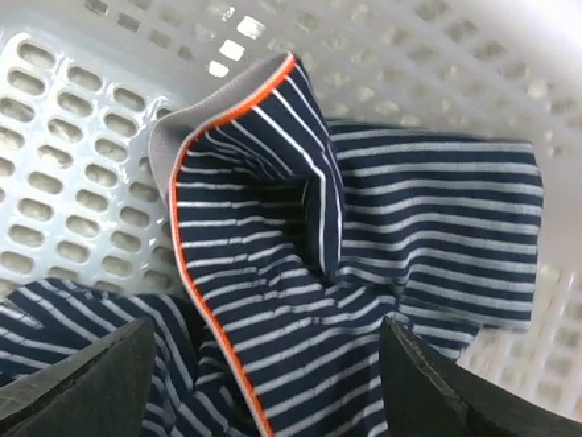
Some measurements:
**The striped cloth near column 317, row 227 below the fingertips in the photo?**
No.

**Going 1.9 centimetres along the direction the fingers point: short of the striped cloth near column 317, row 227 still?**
Yes.

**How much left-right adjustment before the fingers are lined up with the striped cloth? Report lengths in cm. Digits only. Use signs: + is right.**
+1.6

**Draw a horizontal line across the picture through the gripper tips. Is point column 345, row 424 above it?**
No.

